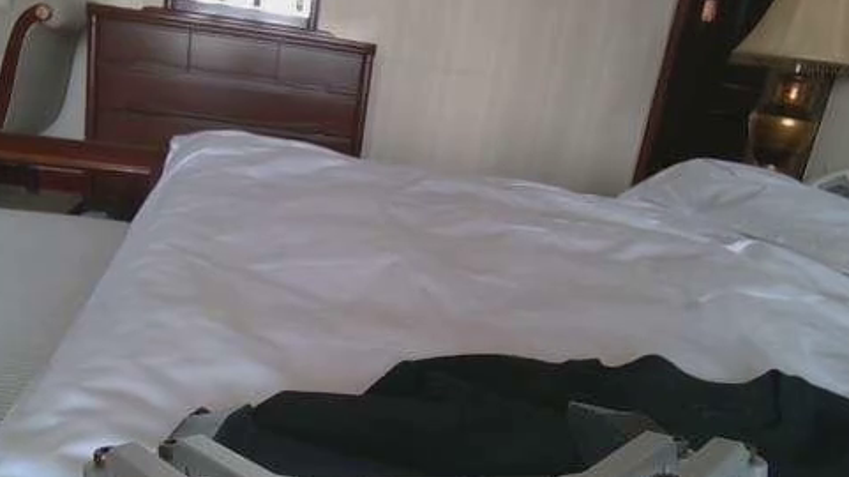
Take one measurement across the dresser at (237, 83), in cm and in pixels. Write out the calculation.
Actual span ≈ 113.5 cm
Edges: (89, 73), (368, 92)
Apparent span = √((368 − 89)² + (92 − 73)²) = 280 px
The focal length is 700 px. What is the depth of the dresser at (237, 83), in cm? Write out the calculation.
Depth = focal length × actual span ÷ apparent span = 700 × 113.5 ÷ 280 = 283.8 cm
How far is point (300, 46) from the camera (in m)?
2.885
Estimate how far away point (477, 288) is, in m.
0.762
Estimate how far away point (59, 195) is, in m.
3.196
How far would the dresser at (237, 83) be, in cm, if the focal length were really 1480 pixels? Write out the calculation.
Depth = focal length × actual span ÷ apparent span = 1480 × 113.5 ÷ 280 = 599.9 cm
